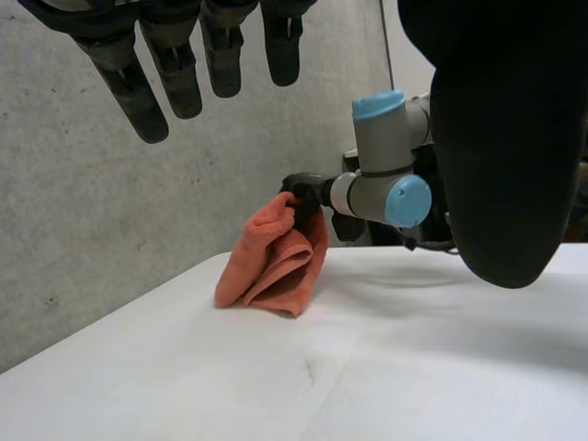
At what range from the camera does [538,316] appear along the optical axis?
42.5cm

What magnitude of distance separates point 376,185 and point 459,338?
0.686 feet

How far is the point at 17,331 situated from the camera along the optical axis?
0.60 meters

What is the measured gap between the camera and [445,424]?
0.31 m

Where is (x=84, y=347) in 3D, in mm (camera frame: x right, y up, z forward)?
(-353, -209, 602)

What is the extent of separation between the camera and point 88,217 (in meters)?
0.71

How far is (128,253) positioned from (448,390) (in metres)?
0.68

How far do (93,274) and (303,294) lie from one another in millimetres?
440

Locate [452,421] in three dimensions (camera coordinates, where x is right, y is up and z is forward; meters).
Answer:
(0.137, -0.171, 0.310)

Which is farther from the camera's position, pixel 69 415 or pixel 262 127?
pixel 262 127

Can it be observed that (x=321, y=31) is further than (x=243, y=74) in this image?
Yes

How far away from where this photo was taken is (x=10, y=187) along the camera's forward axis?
1.983 feet

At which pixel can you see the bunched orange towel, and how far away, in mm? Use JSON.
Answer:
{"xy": [271, 261], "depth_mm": 599}

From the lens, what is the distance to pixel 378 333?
0.46 metres

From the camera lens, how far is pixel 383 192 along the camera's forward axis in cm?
45.7

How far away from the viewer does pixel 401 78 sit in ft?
8.78

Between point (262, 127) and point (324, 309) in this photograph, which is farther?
point (262, 127)

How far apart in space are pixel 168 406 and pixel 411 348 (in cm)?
28.5
